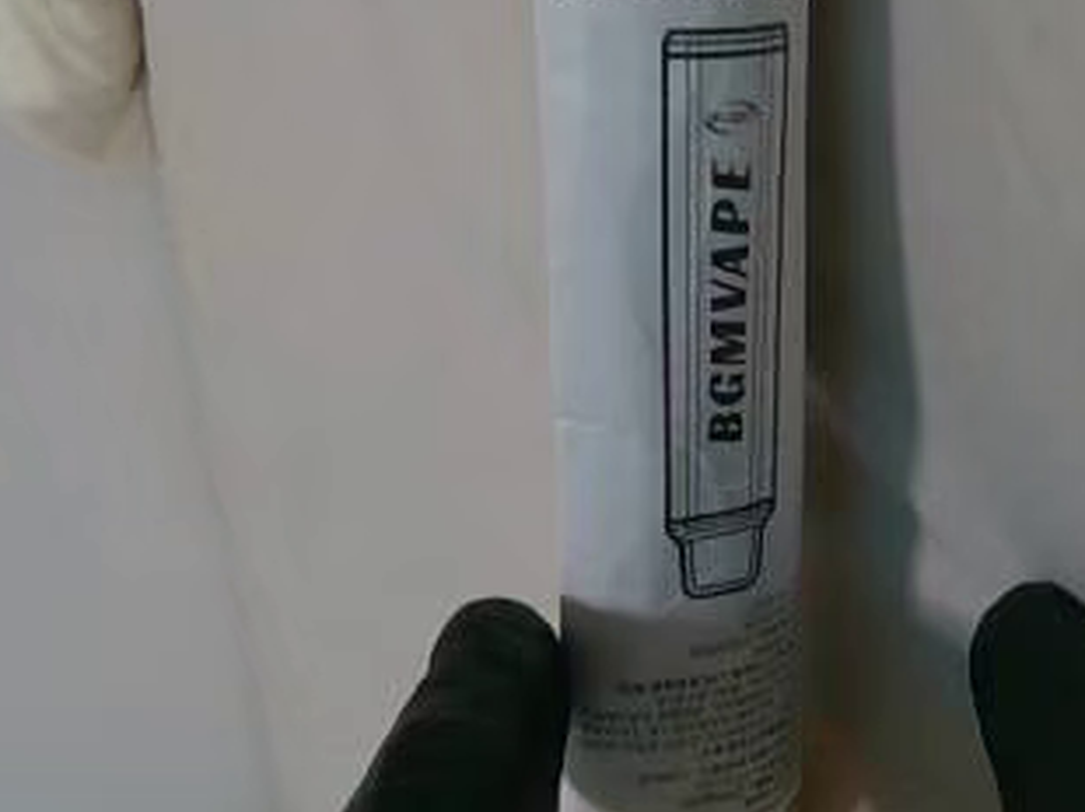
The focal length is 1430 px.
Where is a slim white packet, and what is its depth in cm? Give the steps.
Pixel: (684, 355)
Opposite edges: (551, 353), (806, 353)
Apparent size = 806 − 551 = 255 px
Real size ≈ 1.8 cm
Distance = focal length × real size / apparent size = 1430 × 1.8 / 255 = 10.1 cm
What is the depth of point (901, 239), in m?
0.095
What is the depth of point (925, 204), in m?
0.092
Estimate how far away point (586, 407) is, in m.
0.102
